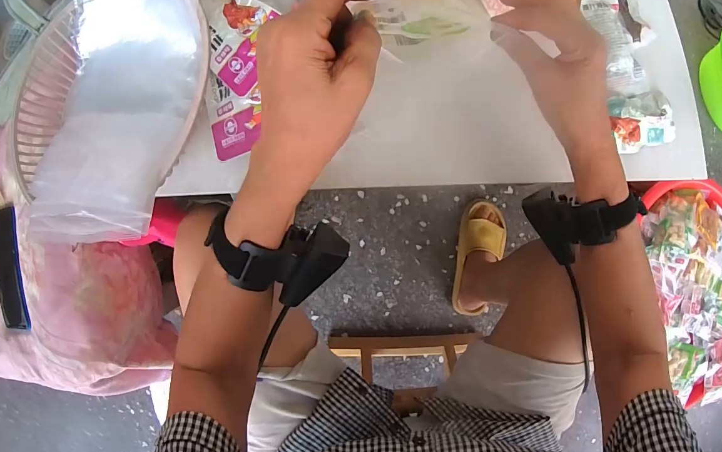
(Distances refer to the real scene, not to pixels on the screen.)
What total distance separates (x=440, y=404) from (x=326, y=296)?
0.43m

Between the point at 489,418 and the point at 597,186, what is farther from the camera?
the point at 489,418

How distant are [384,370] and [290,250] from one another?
0.62 m

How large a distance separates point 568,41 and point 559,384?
35.0 centimetres

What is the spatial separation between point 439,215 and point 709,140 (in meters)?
1.06

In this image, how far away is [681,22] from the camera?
0.85 metres

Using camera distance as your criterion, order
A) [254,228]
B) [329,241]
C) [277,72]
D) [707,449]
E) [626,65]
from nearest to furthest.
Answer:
[277,72] → [254,228] → [329,241] → [626,65] → [707,449]

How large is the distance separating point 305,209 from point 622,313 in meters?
0.66

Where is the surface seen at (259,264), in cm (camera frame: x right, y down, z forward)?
(-7.0, 2.7, 25.7)

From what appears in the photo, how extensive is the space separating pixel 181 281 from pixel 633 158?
0.53 m

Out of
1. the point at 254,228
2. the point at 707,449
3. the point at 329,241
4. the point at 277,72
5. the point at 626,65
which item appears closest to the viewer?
the point at 277,72

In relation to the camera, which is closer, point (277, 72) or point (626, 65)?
point (277, 72)

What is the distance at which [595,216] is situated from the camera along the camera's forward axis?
259 mm

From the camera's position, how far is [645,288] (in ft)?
0.82

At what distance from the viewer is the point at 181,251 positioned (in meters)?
0.35

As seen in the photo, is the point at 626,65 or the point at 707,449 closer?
the point at 626,65

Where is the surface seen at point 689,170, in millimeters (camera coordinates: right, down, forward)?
(440, -69, 373)

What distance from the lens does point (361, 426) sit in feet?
1.27

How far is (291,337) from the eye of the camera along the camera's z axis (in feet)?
1.33

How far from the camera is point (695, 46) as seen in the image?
2.814ft

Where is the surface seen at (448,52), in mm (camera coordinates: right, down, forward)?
(86, -179, 358)

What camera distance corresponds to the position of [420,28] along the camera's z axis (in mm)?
273

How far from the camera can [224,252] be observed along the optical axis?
0.25 m
